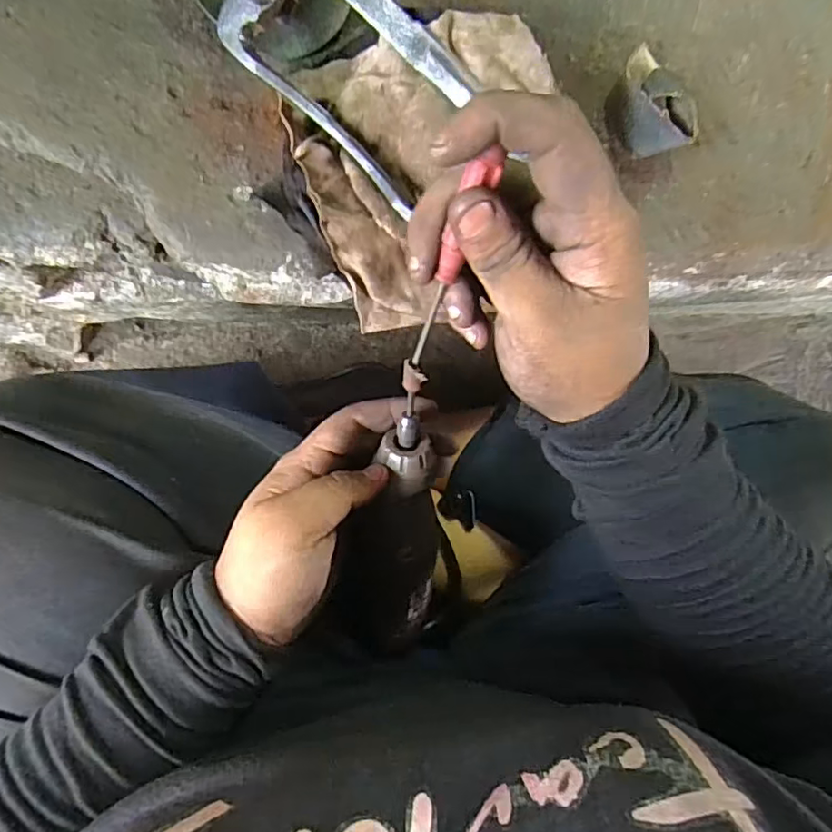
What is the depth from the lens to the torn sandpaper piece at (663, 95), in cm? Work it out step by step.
Edge pixels: (645, 43), (649, 157)
Actual size across the view ~ 6.8 cm
Apparent size = sqrt((649 - 645)**2 + (157 - 43)**2) = 114 px
Focal length ~ 580 px
Distance = focal length * actual size / apparent size = 580 * 6.8 / 114 = 34.6 cm
